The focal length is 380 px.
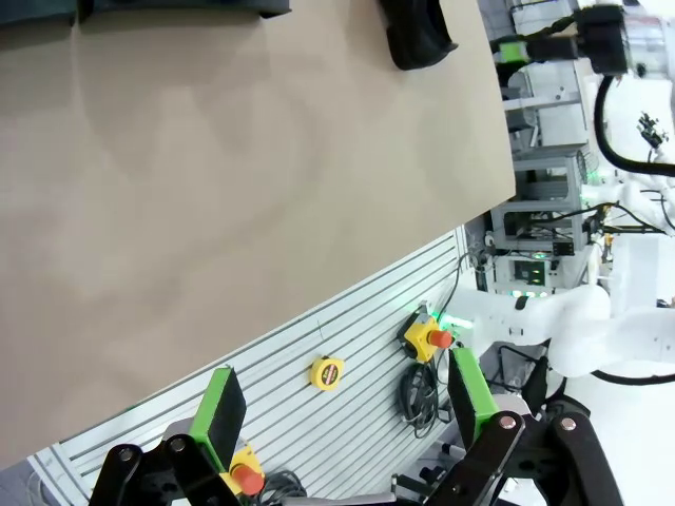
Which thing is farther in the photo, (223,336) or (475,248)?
(475,248)

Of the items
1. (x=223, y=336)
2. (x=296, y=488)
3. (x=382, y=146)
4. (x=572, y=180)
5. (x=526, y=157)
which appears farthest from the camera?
(x=526, y=157)

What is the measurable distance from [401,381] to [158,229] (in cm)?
66.2

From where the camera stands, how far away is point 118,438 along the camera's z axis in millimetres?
435

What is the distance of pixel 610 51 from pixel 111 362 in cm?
63.7

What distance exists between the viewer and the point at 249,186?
41.3 centimetres

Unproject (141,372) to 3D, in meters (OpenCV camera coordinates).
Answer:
(-0.196, 0.113, 0.337)

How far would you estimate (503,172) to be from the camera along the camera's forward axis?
33.70 inches

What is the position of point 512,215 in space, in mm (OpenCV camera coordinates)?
(1218, -305, 2502)

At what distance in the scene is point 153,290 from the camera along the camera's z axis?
346mm

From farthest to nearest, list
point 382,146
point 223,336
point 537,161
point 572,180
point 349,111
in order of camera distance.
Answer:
1. point 537,161
2. point 572,180
3. point 382,146
4. point 349,111
5. point 223,336

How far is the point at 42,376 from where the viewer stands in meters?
0.267

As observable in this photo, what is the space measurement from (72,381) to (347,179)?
411mm

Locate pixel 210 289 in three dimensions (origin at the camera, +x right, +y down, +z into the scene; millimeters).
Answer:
(-134, 32, 388)

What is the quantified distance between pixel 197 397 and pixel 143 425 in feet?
0.307

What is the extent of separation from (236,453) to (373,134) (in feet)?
1.689

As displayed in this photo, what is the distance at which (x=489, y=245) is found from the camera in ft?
8.524

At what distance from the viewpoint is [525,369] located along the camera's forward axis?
3284mm

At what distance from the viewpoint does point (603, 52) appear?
327mm

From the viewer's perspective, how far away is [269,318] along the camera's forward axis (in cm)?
44.1

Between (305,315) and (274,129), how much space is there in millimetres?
333

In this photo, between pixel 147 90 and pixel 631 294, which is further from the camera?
pixel 631 294

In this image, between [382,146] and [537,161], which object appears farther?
[537,161]
